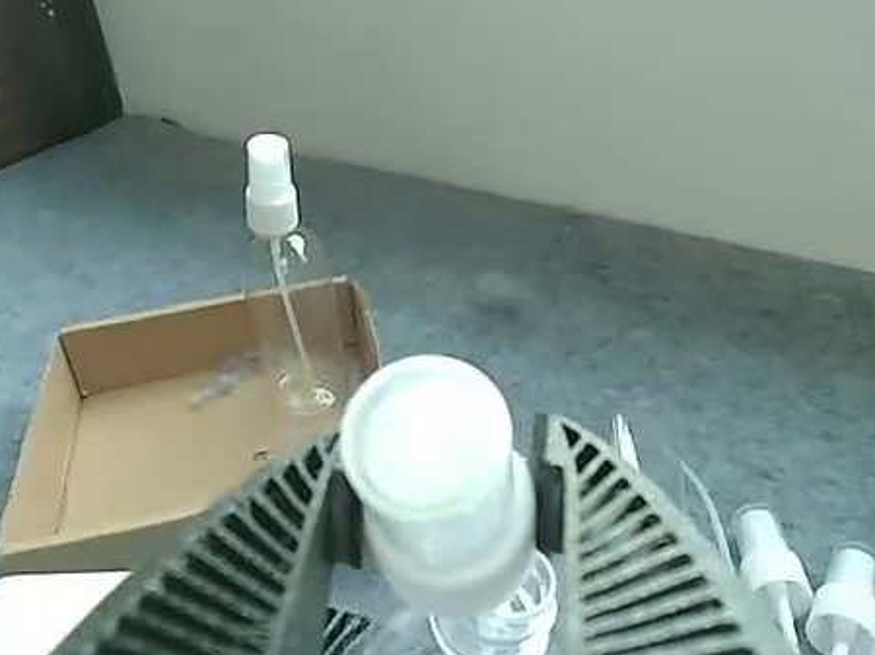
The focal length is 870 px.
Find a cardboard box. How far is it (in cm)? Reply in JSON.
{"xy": [125, 459], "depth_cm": 41.8}
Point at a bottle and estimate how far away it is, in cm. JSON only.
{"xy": [298, 327], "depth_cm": 41.1}
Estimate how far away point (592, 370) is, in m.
0.449
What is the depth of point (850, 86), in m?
0.454
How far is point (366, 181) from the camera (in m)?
0.651
